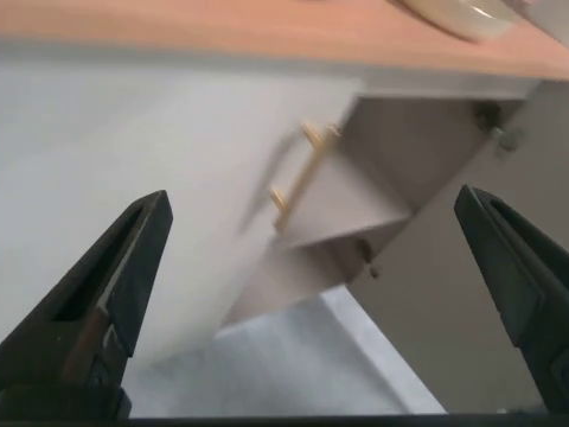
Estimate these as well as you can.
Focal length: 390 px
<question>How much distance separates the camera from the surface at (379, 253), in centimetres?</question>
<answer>89.3 centimetres.</answer>
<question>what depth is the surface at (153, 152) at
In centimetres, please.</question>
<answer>27.0 centimetres.</answer>
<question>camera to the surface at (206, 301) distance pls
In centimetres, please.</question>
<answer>58.1 centimetres.</answer>
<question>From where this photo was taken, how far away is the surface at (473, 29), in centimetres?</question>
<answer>33.1 centimetres.</answer>
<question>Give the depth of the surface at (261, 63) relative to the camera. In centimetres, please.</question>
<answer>24.8 centimetres.</answer>
